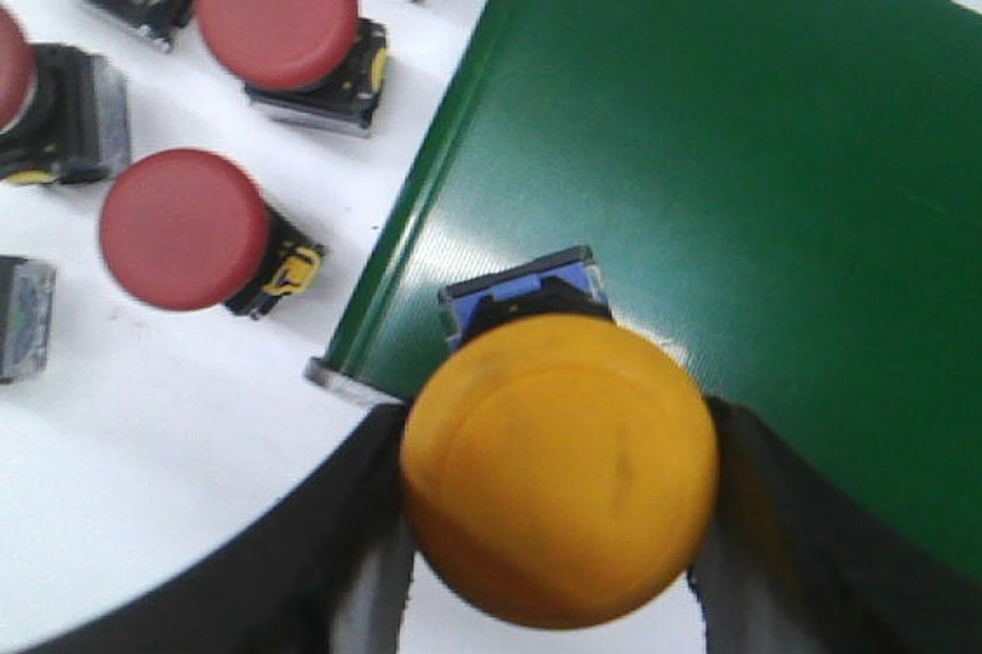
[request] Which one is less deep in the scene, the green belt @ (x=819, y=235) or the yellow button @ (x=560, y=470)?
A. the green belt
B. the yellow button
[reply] B
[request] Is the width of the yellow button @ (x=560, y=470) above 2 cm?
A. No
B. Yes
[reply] B
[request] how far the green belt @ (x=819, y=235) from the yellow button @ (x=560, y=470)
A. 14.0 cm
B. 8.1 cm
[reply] A
